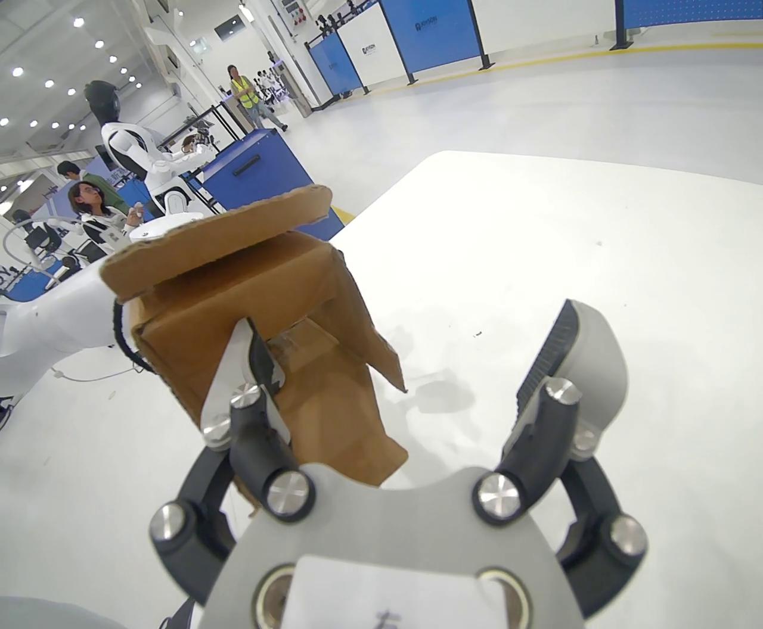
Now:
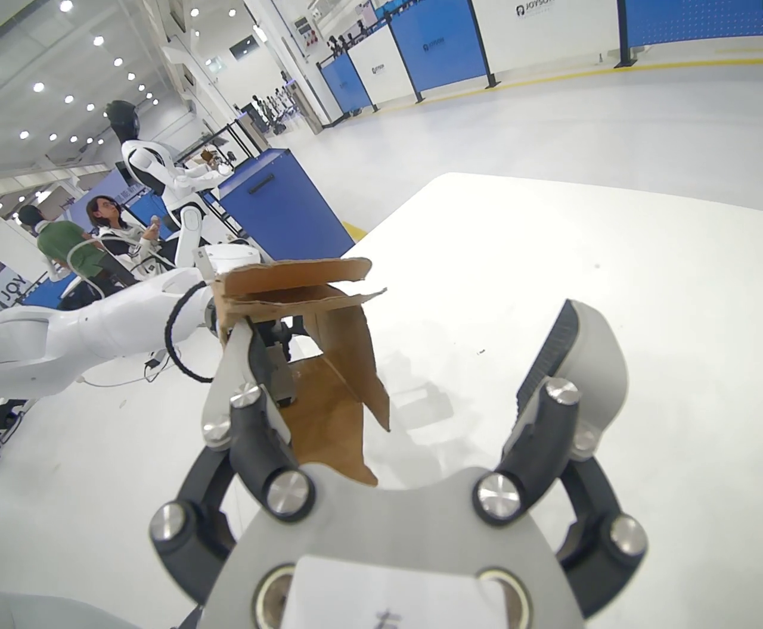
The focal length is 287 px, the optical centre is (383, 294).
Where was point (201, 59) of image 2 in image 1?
[185, 40]
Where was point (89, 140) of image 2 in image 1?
[71, 126]
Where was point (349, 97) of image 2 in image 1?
[338, 79]
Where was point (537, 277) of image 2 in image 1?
[537, 255]
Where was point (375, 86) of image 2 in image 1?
[365, 67]
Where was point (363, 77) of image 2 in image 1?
[354, 57]
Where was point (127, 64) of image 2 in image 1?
[109, 46]
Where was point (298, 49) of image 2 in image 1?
[286, 28]
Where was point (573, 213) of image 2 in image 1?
[574, 188]
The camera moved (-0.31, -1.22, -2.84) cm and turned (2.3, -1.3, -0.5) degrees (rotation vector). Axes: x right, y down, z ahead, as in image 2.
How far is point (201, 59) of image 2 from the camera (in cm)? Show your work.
Match in image 1: (185, 40)
Lens distortion: too large to triangulate
Depth by eye ≈ 503.3 cm
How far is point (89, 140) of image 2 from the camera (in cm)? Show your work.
Match in image 1: (71, 126)
Lens distortion: too large to triangulate
Depth by eye ≈ 463.5 cm
